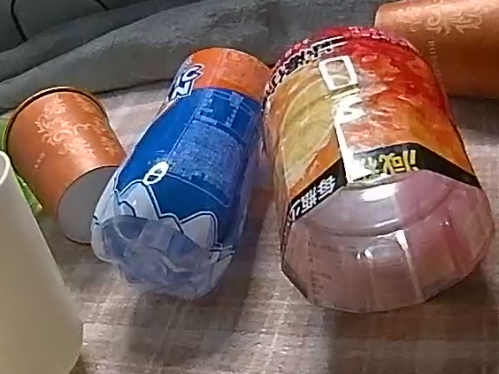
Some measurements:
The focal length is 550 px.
- Suppose the image is mirrored across its vertical midline. Is the blue bottle @ column 169, row 219 then right or left of centre?
= right
- To remove the blue bottle @ column 169, row 219 from the shot by discarding one half, right or left, which half goes?
= left
